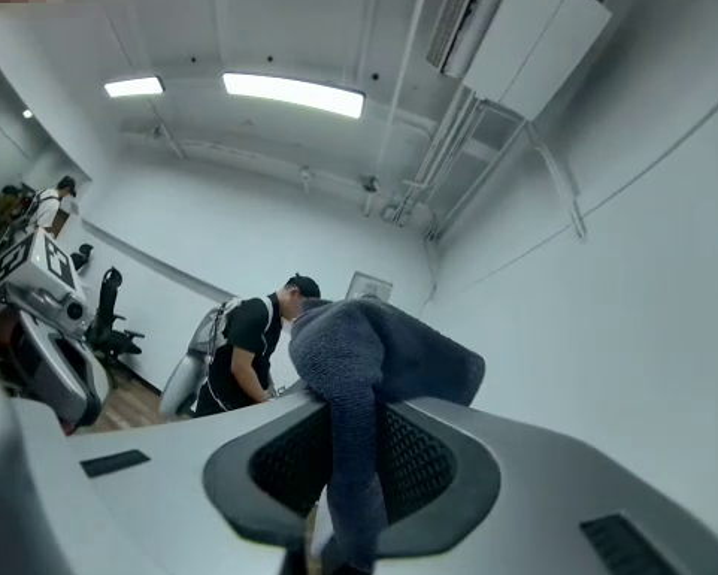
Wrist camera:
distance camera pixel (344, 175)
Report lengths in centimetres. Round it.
About 243 centimetres.
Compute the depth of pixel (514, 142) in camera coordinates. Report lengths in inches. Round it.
About 54 inches.
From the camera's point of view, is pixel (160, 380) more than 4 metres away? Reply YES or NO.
NO.
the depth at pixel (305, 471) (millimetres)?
About 80 millimetres.
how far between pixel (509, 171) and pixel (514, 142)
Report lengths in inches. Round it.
About 9 inches.
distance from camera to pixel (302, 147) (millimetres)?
About 2395 millimetres.
